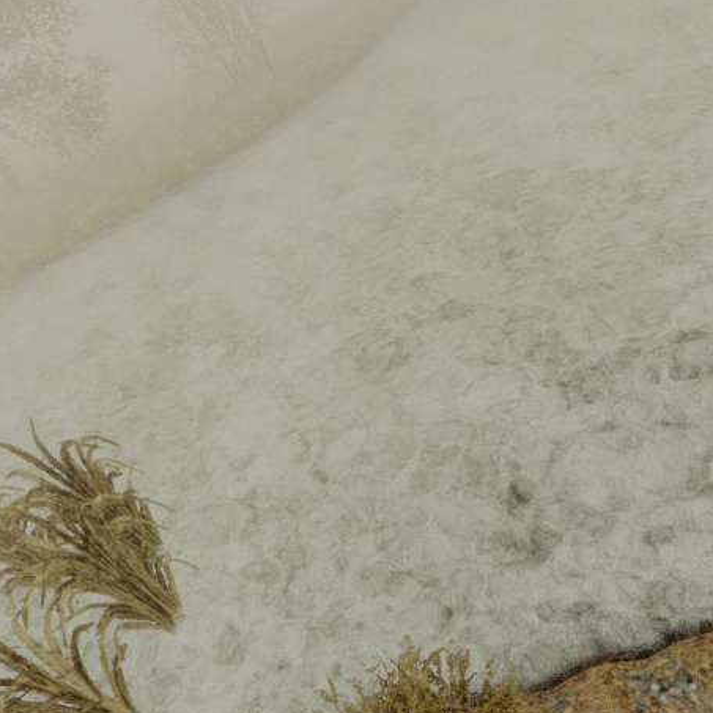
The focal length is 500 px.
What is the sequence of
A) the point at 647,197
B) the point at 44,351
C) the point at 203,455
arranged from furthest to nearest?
the point at 44,351
the point at 647,197
the point at 203,455

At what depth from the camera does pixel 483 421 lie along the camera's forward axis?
4.29 metres

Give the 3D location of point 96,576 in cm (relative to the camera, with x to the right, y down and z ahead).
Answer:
(-172, 145, 340)

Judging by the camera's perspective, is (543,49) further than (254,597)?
Yes

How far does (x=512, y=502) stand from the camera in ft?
12.0

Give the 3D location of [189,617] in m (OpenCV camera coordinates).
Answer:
(-1.26, 1.98, 3.89)

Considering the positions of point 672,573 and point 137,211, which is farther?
point 137,211

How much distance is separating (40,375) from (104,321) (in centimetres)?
132

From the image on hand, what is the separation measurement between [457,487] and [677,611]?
61.2 inches

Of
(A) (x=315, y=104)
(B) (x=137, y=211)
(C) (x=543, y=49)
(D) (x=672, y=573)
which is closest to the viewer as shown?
(D) (x=672, y=573)

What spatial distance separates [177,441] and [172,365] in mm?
1581

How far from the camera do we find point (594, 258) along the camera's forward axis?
5.32 metres

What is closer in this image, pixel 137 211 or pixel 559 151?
pixel 559 151

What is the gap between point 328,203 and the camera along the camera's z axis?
30.1ft

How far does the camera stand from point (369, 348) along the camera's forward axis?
5604 mm

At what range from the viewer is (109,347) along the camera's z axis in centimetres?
807

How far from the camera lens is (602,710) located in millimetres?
2198

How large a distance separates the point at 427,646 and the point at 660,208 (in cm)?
513

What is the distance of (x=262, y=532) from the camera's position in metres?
4.30

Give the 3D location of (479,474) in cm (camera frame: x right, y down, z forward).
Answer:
(96, 91, 393)

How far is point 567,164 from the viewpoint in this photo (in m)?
7.05
